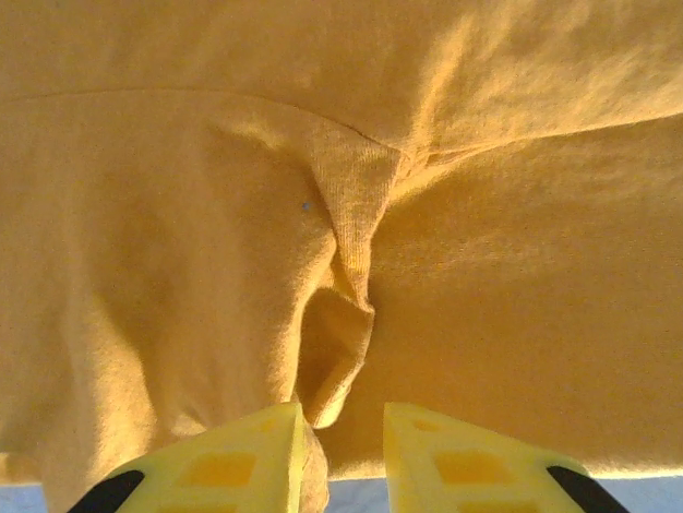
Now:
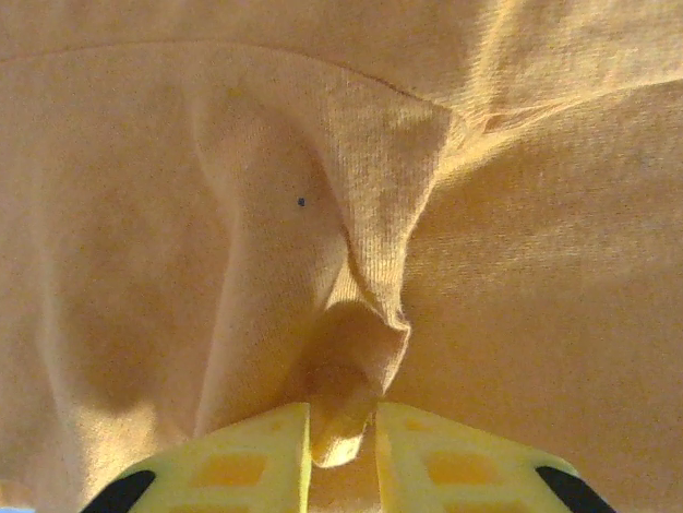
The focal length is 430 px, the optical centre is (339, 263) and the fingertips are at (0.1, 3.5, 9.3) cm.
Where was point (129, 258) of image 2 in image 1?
[147, 256]
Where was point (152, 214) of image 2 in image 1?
[168, 222]
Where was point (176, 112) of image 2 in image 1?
[193, 143]
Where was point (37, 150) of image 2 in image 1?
[73, 168]
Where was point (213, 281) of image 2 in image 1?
[218, 274]
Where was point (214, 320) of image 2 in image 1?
[219, 307]
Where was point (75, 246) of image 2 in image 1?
[102, 245]
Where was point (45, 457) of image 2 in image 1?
[58, 428]
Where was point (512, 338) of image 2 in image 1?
[452, 323]
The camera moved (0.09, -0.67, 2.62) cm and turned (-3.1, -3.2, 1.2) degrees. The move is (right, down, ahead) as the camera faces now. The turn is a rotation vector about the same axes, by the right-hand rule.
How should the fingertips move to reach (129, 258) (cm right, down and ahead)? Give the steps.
Match in image 1: (147, 256)
Lens distortion: small
With the camera's turn undone = (147, 256) rotated by (3.1, 3.2, -1.2) degrees = (174, 237)
Parallax in x = 174 − 129 = 45 px
Pixels from centre = 174 − 339 = -165 px
Depth = (focal length × move right − pixels from centre × move ahead) ÷ parallax = (430 × 0.09 − (-165) × 2.62) ÷ 45 = (38.7 − (-432.3)) ÷ 45 = 471 ÷ 45 = 10.5 cm
Right of the camera = (x − centre x) × depth ÷ focal length = (129 − 339) × 10.5 ÷ 430 = -5.1 cm
Down from the camera = (y − centre y) × depth ÷ focal length = (258 − 263) × 10.5 ÷ 430 = -0.1 cm
Offset = (right, down, depth) − fingertips = (-5.1, -0.1, 10.5) − (0.1, 3.5, 9.3) = (-5.2, -3.6, 1.2) cm
If I closed now, would that point be between the fingertips? no
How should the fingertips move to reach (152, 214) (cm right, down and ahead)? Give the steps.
Match in image 1: (168, 222)
Lens distortion: small
With the camera's turn undone = (168, 222) rotated by (3.1, 3.2, -1.2) degrees = (193, 203)
Parallax in x = 193 − 152 = 41 px
Pixels from centre = 193 − 339 = -146 px
Depth = (focal length × move right − pixels from centre × move ahead) ÷ parallax = (430 × 0.09 − (-146) × 2.62) ÷ 41 = (38.7 − (-382.52)) ÷ 41 = 421.22 ÷ 41 = 10.3 cm
Right of the camera = (x − centre x) × depth ÷ focal length = (152 − 339) × 10.3 ÷ 430 = -4.5 cm
Down from the camera = (y − centre y) × depth ÷ focal length = (214 − 263) × 10.3 ÷ 430 = -1.2 cm
Offset = (right, down, depth) − fingertips = (-4.5, -1.2, 10.3) − (0.1, 3.5, 9.3) = (-4.6, -4.7, 1.0) cm
If I closed now, would that point be between the fingertips? no
